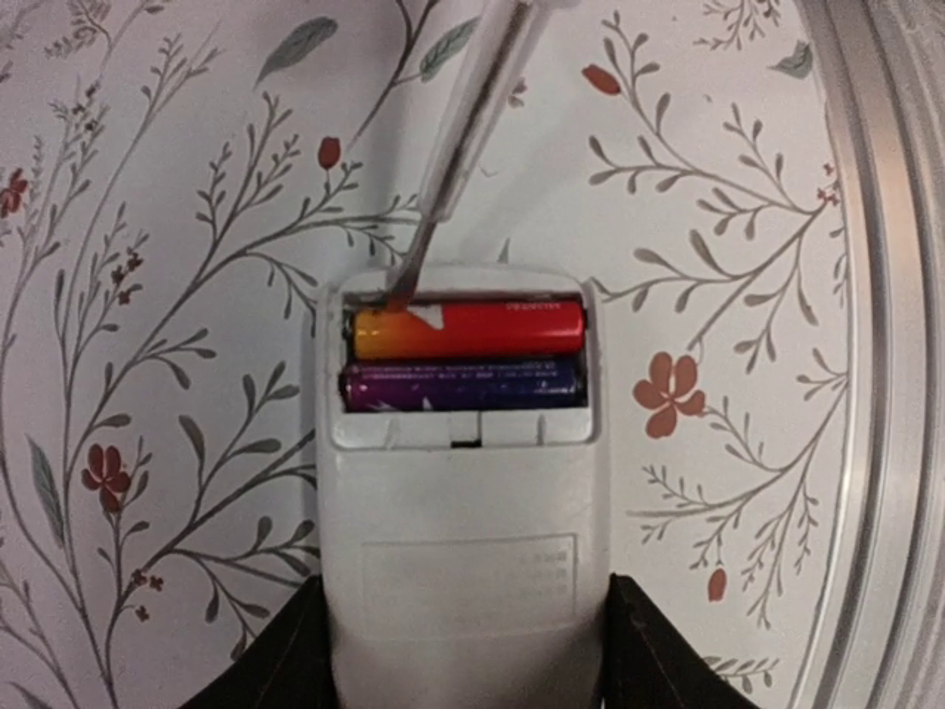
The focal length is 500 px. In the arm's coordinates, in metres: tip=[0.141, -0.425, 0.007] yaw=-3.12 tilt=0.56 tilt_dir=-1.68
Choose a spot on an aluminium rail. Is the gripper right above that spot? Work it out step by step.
Aluminium rail: at (886, 370)
Going straight down, the gripper lands at: (469, 602)
Error right in the picture ≈ 0.122 m
Error up in the picture ≈ 0.046 m
Picture right, in the arm's axes = (cos(yaw), sin(yaw)) = (cos(-3.12), sin(-3.12)) = (-1.000, -0.022)
Picture up, in the arm's axes = (-sin(yaw), cos(yaw)) = (0.022, -1.000)
Move = error right × picture right + error up × picture up = 0.122 × (-1.000, -0.022) + 0.046 × (0.022, -1.000) = (-0.121, -0.049) m
Goal = tip + move = (0.141, -0.425) + (-0.121, -0.049) = (0.020, -0.474) m
Distance to move = √((-0.121)² + (-0.049)²) = 0.131 m
Lined up (within 0.02 m)? 0.131 ≥ 0.02, so no
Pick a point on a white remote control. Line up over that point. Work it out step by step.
White remote control: at (461, 547)
Going straight down, the gripper lands at: (469, 602)
Error right in the picture ≈ -0.002 m
Error up in the picture ≈ 0.016 m
Picture right, in the arm's axes = (cos(yaw), sin(yaw)) = (cos(-3.12), sin(-3.12)) = (-1.000, -0.022)
Picture up, in the arm's axes = (-sin(yaw), cos(yaw)) = (0.022, -1.000)
Move = error right × picture right + error up × picture up = -0.002 × (-1.000, -0.022) + 0.016 × (0.022, -1.000) = (0.002, -0.016) m
Goal = tip + move = (0.141, -0.425) + (0.002, -0.016) = (0.143, -0.441) m
Distance to move = √(0.002² + (-0.016)²) = 0.016 m
Lined up before moving (within 0.02 m)? 0.016 < 0.02, so yes
